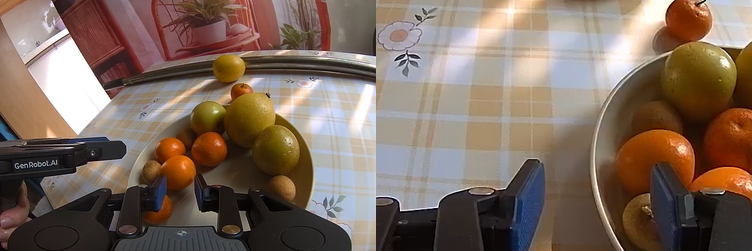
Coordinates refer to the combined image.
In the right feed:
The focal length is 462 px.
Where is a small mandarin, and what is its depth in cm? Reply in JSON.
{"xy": [688, 17], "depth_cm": 32.2}
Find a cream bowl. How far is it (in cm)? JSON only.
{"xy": [604, 138], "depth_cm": 22.8}
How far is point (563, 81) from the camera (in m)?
0.287
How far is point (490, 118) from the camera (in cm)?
25.7
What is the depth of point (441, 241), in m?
0.079
